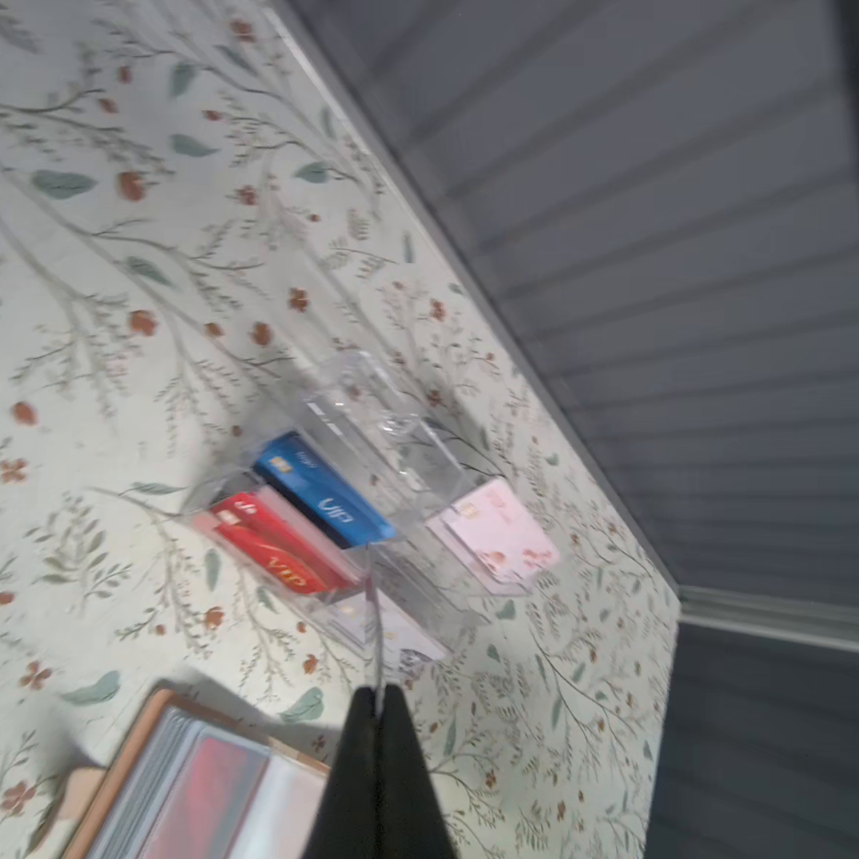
(1) If the blue credit card at <289, 465> were mistakenly moved to exactly where the pink card at <488, 529> is, would it shift to the right or left?
Solution: Right.
(2) Sorting the pink card at <488, 529> and the blue credit card at <289, 465> by pixel x in ascending order, which comes first, the pink card at <488, 529> or the blue credit card at <289, 465>?
Solution: The blue credit card.
